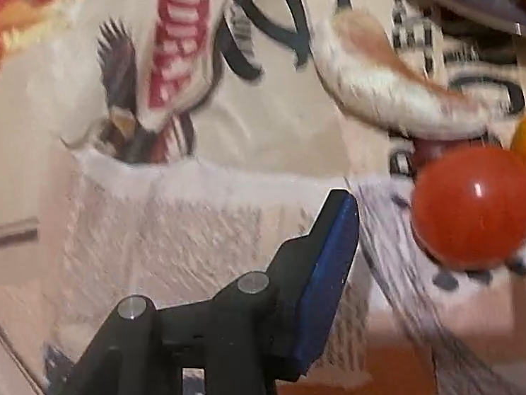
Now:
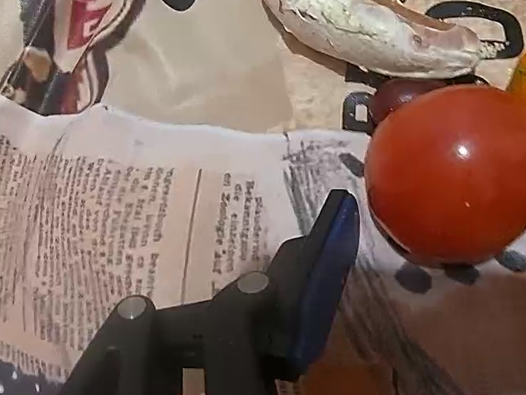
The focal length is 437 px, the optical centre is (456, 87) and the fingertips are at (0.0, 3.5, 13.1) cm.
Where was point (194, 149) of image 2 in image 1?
[275, 193]
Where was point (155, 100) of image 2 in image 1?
[238, 156]
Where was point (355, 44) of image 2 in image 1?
[397, 115]
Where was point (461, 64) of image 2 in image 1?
[476, 126]
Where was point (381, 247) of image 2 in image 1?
[421, 259]
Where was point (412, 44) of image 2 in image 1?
[440, 113]
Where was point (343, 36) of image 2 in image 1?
[389, 109]
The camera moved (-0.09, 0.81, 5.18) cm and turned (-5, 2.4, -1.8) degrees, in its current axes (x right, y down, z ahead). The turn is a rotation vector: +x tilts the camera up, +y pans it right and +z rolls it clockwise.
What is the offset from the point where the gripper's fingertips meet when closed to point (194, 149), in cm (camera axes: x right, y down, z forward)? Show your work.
Match in image 1: (275, 193)
Lens distortion: too large to triangulate
Estimated depth ≈ 12.6 cm
Right of the camera ≈ -8.8 cm
Down from the camera ≈ 2.1 cm
Offset = (right, down, depth) − fingertips = (-8.8, 2.1, 12.6) − (0.0, 3.5, 13.1) = (-8.8, -1.4, -0.5) cm
Would the fingertips close on that exact spot? no
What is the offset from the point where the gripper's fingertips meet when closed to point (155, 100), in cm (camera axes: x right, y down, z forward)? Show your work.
Match in image 1: (238, 156)
Lens distortion: too large to triangulate
Estimated depth ≈ 13.0 cm
Right of the camera ≈ -10.8 cm
Down from the camera ≈ 0.4 cm
Offset = (right, down, depth) − fingertips = (-10.8, 0.4, 13.0) − (0.0, 3.5, 13.1) = (-10.8, -3.1, -0.1) cm
Would the fingertips close on that exact spot? no
